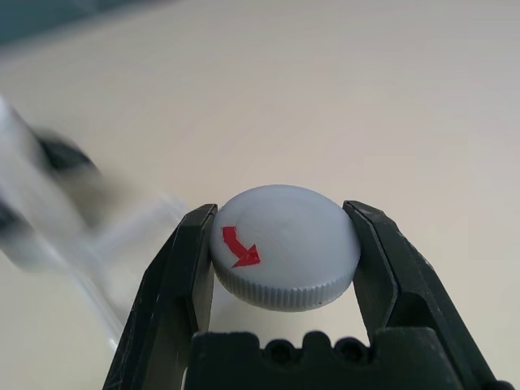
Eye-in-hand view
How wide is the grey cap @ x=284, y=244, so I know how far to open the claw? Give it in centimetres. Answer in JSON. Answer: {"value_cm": 4.9}
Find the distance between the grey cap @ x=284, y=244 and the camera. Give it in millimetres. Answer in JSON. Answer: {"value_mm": 103}
